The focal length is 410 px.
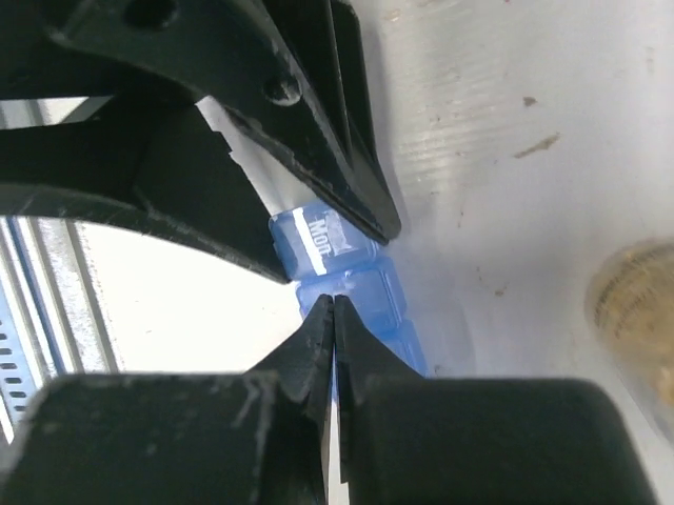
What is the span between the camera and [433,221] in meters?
0.166

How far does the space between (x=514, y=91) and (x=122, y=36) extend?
13.1 cm

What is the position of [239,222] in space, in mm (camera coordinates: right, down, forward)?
(-37, -12, 153)

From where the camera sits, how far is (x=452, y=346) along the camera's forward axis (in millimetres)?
175

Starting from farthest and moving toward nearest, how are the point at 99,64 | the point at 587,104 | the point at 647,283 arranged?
the point at 587,104 > the point at 647,283 > the point at 99,64

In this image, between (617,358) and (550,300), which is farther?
(550,300)

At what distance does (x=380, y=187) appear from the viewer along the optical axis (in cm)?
15.0

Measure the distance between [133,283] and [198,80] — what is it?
181 millimetres

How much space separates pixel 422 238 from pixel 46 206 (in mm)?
128

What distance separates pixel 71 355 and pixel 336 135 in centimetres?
24.6

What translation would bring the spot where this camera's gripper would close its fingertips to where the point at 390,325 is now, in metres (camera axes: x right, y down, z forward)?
(0.021, 0.010, 0.010)

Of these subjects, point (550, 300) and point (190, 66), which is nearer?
point (190, 66)

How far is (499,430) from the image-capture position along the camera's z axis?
0.032 m

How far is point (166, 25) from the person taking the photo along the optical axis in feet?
0.205

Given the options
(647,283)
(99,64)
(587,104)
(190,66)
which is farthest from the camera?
(587,104)

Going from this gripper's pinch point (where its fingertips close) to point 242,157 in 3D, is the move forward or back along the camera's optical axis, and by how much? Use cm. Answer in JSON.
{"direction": "forward", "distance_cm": 3.8}

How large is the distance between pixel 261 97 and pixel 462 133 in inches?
3.69

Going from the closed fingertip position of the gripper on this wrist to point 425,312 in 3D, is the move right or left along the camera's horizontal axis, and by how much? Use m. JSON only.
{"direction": "right", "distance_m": 0.039}

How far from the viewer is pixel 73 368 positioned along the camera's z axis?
26.4cm

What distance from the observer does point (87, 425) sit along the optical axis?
0.032m

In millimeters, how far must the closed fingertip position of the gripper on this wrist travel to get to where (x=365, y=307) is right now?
16

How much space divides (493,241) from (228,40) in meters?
0.124

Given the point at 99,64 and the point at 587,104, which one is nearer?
the point at 99,64

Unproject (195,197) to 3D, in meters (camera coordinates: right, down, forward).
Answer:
(-0.048, -0.020, 0.138)

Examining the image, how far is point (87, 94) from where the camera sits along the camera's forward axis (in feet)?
0.347

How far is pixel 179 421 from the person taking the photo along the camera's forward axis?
1.28 inches

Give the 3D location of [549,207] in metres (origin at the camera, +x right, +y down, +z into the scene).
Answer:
(0.078, -0.018, 0.151)
